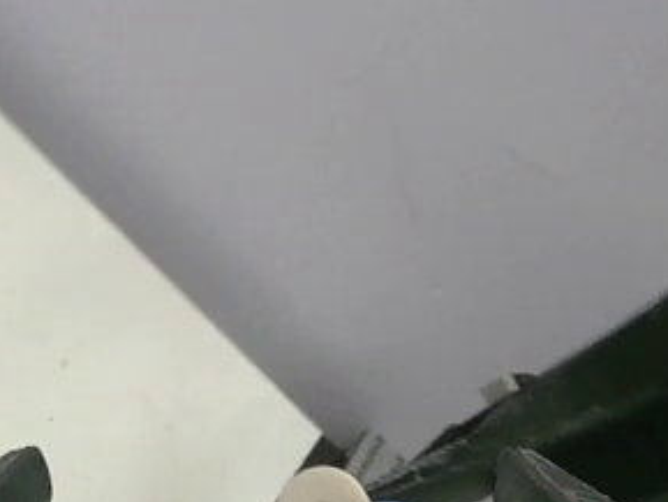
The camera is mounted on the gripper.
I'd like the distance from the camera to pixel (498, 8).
711 mm
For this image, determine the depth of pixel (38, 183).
827 mm
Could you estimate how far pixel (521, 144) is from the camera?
741 mm
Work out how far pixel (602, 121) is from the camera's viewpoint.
712 mm
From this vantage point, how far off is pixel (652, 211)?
721 mm
